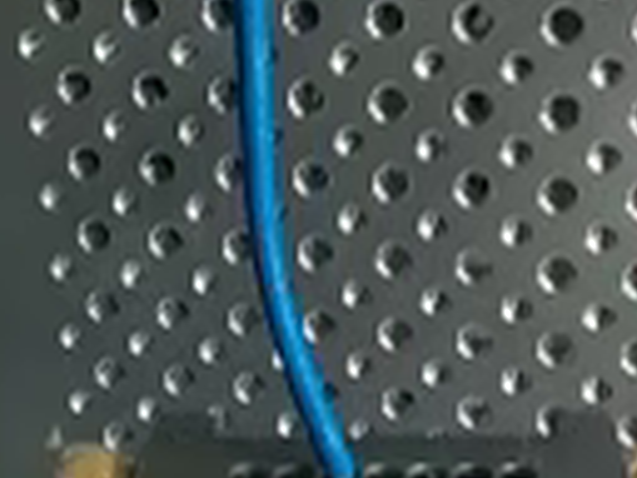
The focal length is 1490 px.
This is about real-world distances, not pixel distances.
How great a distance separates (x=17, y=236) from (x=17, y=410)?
0.054 m

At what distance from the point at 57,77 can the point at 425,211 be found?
0.314 feet

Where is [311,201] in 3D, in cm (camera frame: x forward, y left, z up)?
(36.4, 0.2, 0.9)

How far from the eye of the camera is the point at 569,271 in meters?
0.355

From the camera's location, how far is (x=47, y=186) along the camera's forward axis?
385 mm

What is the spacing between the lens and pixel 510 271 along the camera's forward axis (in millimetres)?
356

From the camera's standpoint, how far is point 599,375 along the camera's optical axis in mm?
359

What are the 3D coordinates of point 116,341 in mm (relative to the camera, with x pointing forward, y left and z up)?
(398, 53, -27)

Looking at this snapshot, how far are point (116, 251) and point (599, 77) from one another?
13.2 cm

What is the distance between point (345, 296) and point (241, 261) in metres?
0.028

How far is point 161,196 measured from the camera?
376 mm

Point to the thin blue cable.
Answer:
(246, 72)

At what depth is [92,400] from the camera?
16.08 inches

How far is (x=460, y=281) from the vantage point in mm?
361

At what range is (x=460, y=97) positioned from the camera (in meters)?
0.341
